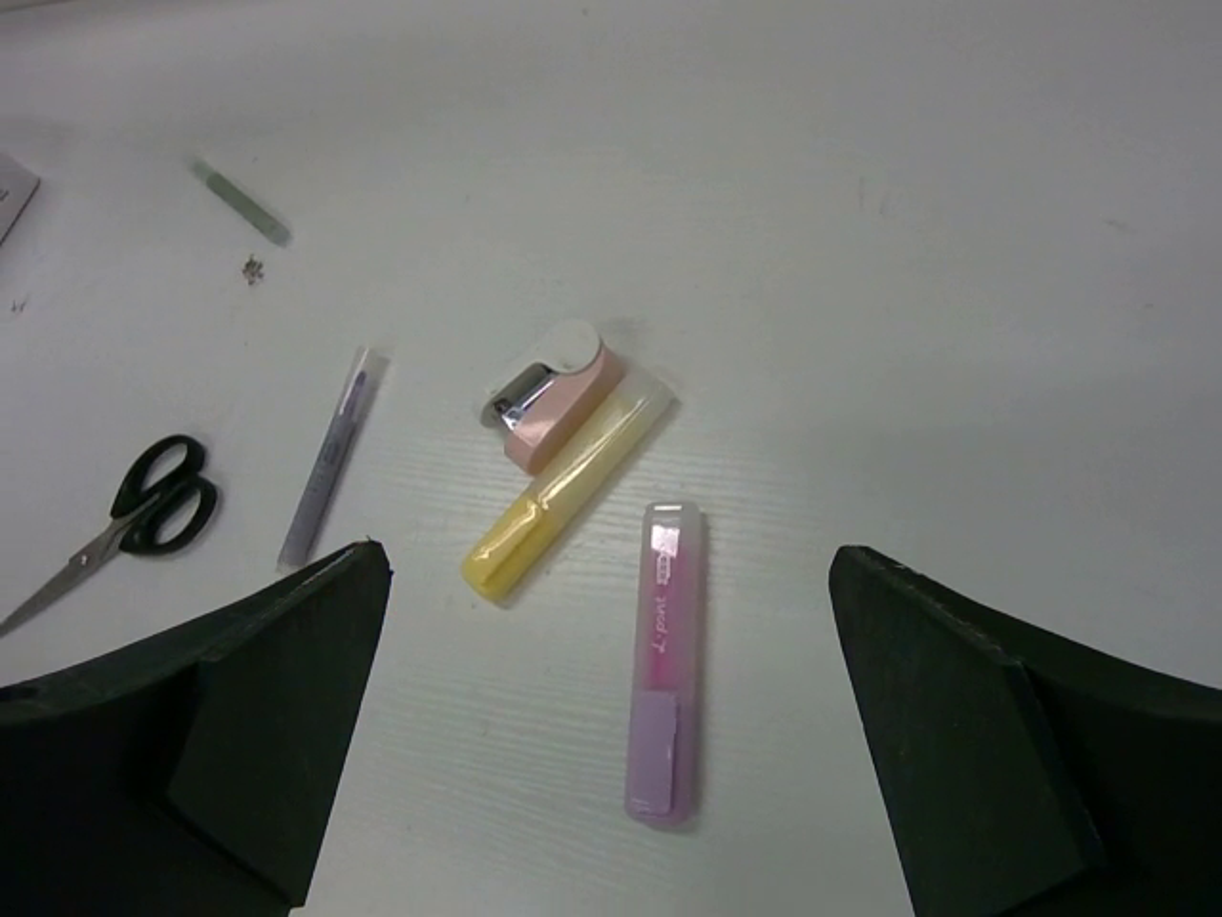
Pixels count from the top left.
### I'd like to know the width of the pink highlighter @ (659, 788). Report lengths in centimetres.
2.3 cm

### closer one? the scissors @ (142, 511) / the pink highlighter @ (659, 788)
The pink highlighter

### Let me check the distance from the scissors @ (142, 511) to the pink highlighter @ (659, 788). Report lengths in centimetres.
30.8 cm

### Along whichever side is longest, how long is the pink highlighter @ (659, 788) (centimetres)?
11.7 cm

